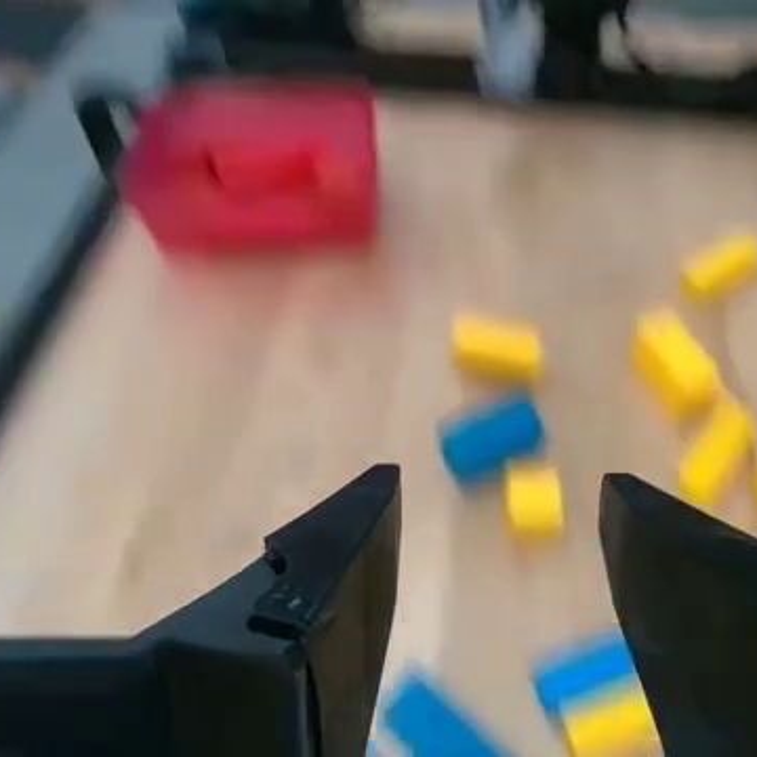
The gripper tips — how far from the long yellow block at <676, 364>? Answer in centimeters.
Approx. 37.0 cm

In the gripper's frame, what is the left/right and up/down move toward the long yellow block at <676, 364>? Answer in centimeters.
Right 13.9 cm, then down 8.6 cm

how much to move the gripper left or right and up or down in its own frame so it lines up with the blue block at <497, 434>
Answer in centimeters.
Right 1.8 cm, then down 11.6 cm

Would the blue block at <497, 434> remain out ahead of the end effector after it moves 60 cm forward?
No

